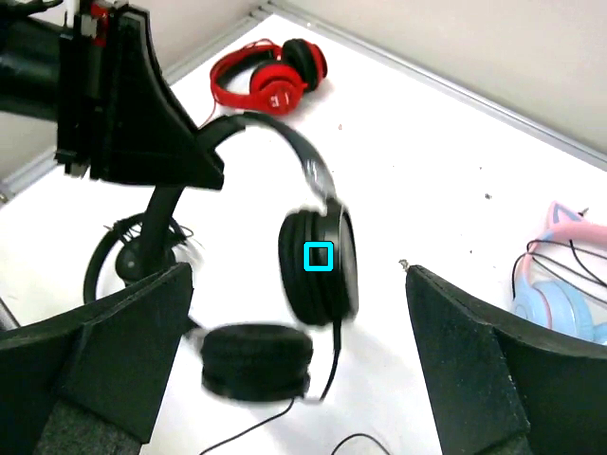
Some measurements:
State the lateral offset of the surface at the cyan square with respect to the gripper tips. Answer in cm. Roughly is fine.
right: 1 cm

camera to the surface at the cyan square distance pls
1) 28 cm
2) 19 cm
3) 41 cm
2) 19 cm

